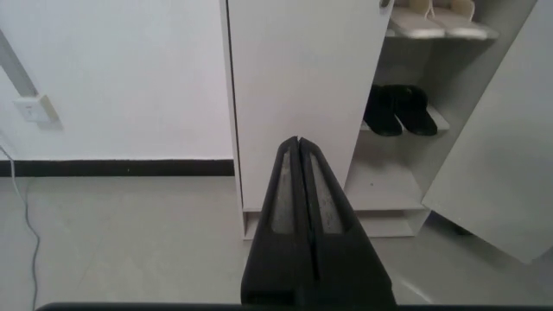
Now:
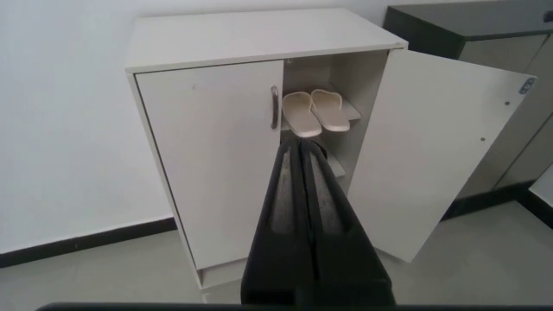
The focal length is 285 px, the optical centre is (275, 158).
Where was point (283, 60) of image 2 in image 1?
out of view
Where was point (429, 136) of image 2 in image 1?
out of view
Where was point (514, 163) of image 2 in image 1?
out of view
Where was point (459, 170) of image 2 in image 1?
out of view
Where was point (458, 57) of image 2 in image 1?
out of view
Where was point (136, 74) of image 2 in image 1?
out of view
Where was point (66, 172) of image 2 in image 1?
[129, 78]
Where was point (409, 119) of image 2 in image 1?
out of view
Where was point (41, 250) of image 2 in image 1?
[94, 168]
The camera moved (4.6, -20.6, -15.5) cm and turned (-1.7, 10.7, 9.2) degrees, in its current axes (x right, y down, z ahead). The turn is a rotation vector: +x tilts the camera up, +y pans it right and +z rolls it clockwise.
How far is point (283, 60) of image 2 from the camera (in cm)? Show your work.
Match in image 1: out of view, so can't triangulate
Depth ≈ 50.5 cm
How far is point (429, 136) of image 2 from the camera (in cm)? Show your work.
Match in image 1: out of view, so can't triangulate
Depth ≈ 64.0 cm
